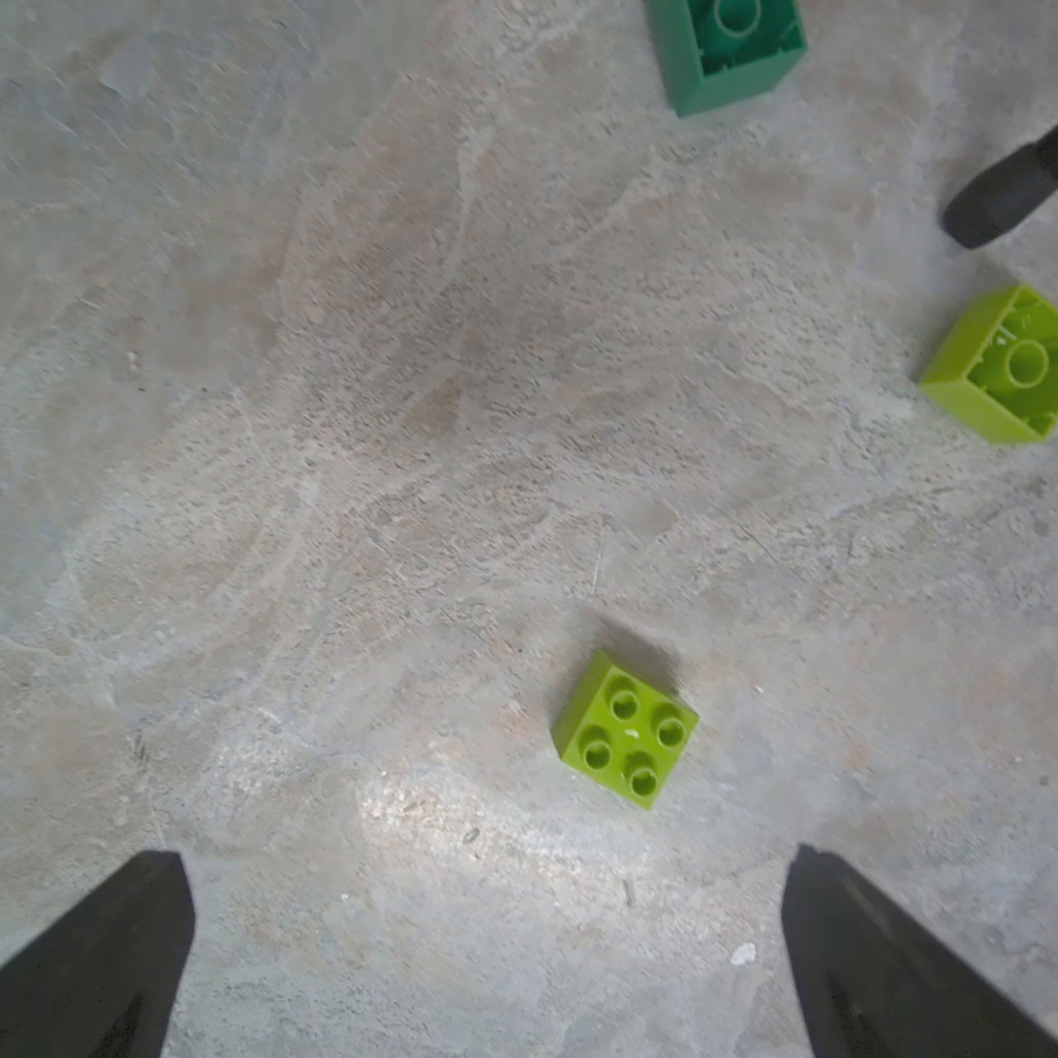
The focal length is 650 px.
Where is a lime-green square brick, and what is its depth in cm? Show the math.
Location: (621, 734)
Endpoints: (571, 700), (677, 760)
Size in pixels = sqrt((677 - 571)^2 + (760 - 700)^2) = 122 px
Physical size: about 3.4 cm
Distance from the camera = focal length * physical size / size in pixels = 650 * 3.4 / 122 = 18.1 cm
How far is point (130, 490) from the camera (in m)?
0.192
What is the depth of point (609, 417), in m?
0.197
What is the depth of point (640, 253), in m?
0.194
